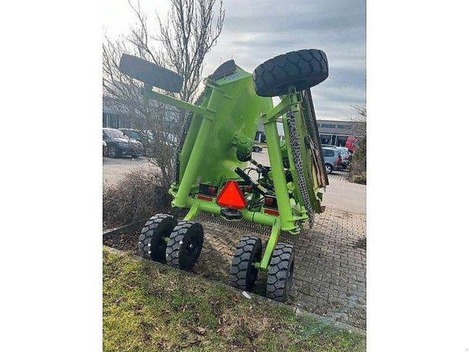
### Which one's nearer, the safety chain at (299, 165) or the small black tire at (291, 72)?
The closer one is the small black tire.

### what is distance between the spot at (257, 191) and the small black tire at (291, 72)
Just about 7.6 feet.

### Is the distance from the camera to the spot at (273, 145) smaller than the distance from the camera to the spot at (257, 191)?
yes

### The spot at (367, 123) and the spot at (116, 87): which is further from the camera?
It's the spot at (116, 87).

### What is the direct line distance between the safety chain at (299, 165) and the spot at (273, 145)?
Just about 1.4 feet.

